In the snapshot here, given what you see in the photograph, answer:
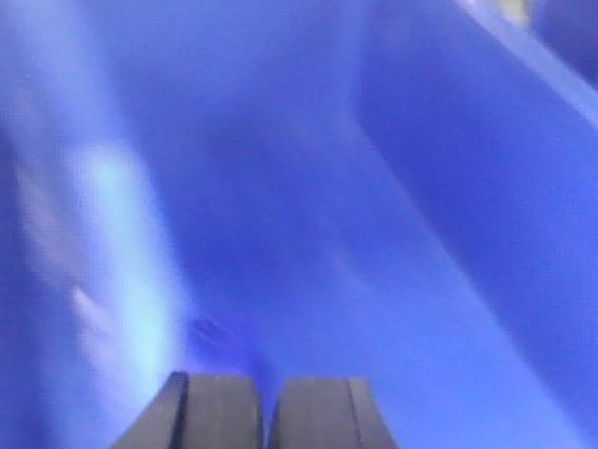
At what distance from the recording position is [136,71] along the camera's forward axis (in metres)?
0.592

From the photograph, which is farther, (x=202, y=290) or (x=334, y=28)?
(x=334, y=28)

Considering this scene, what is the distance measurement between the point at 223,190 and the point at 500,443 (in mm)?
284

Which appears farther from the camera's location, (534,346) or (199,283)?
(199,283)

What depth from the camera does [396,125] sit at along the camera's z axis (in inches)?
23.85

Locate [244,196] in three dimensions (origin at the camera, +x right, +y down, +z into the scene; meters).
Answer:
(-0.042, -0.022, 0.602)

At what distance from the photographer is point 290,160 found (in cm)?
63.8

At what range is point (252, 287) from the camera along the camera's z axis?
528 millimetres

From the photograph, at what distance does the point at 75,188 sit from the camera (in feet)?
1.971

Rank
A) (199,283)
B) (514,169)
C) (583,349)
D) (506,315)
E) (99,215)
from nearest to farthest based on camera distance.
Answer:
(583,349) < (514,169) < (506,315) < (199,283) < (99,215)

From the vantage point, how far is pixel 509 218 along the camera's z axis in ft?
1.564

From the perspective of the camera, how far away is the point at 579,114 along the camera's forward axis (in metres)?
0.403

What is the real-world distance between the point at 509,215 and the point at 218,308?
0.194 meters

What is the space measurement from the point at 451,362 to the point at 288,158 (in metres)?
0.234

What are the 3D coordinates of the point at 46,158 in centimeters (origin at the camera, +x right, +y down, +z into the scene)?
(-20.2, -5.3, 60.8)

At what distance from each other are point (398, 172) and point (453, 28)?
0.141m

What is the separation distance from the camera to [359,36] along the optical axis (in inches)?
24.87

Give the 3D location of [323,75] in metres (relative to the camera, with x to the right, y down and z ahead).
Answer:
(0.020, -0.123, 0.648)

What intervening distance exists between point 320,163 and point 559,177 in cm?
24.3

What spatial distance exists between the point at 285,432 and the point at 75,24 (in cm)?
51.0

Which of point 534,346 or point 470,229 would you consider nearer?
point 534,346

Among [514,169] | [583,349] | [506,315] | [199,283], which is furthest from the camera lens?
[199,283]

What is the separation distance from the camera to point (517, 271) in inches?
18.81
